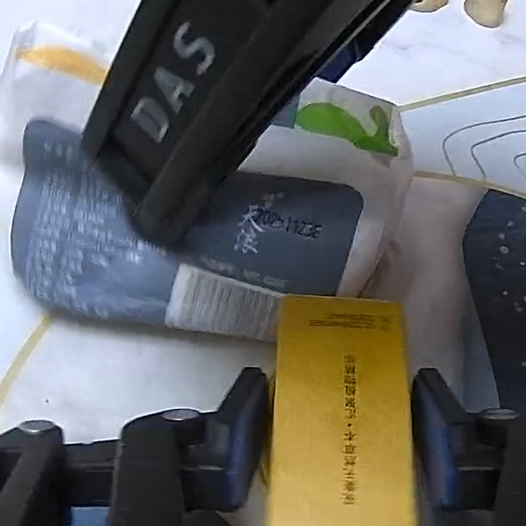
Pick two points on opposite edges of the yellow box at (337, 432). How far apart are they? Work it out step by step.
Physical span: about 2.8 cm
Edges: (271, 432), (410, 432)
Span in pixels = 410 - 271 = 139 px
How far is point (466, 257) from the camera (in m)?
0.22
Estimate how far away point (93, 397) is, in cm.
16.6
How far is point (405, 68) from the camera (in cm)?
29.2
